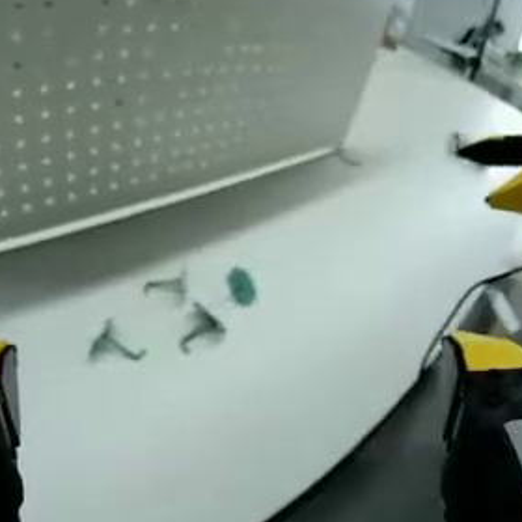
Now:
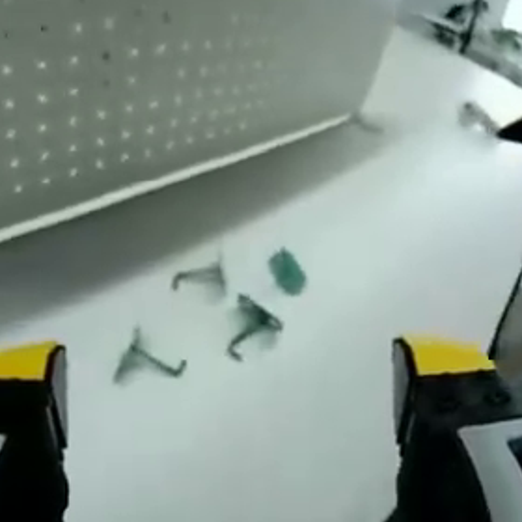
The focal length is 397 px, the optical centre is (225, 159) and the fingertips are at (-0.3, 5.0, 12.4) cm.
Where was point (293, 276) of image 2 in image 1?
[245, 290]
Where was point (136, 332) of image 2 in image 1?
[107, 324]
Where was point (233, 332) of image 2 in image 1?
[186, 331]
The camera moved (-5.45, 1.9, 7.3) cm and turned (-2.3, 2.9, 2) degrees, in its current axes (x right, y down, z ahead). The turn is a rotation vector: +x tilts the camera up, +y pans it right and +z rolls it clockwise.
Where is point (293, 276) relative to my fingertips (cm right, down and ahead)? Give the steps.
Same point in image 1: (245, 290)
Lens distortion: small
Without the rotation = (245, 290) rotated by (2.3, -2.9, -2) degrees = (229, 272)
Shift in x = 229 − 293 = -64 px
Pixels from centre = 229 − 225 = 4 px
Depth = (focal length × move right − pixels from centre × move ahead) / shift = (397 × (-5.45) − 4 × 7.3) / (-64) = (-2163.65 − 29.2) / (-64) = -2192.85 / (-64) = 34.3 cm
Right of the camera ≈ 6.2 cm
Down from the camera ≈ 10.5 cm
Offset = (right, down, depth) − fingertips = (6.2, 10.5, 34.3) − (-0.3, 5.0, 12.4) = (6.5, 5.5, 21.9) cm
Is that point where the fingertips would close? no
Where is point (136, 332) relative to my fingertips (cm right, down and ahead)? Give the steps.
Same point in image 1: (107, 324)
Lens distortion: too large to triangulate
Depth ≈ 26.6 cm
Right of the camera ≈ -6.5 cm
Down from the camera ≈ 12.7 cm
Offset = (right, down, depth) − fingertips = (-6.5, 12.7, 26.6) − (-0.3, 5.0, 12.4) = (-6.2, 7.7, 14.2) cm
Is that point where the fingertips would close? no
